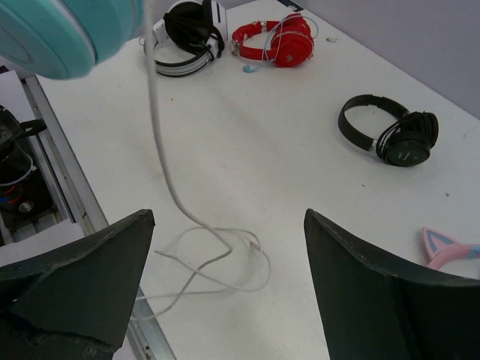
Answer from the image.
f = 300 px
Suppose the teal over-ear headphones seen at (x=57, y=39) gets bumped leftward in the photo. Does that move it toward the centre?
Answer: no
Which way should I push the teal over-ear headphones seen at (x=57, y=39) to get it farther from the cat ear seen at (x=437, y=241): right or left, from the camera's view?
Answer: left
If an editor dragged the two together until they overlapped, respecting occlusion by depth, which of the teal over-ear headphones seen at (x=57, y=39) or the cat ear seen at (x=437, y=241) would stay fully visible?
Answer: the teal over-ear headphones
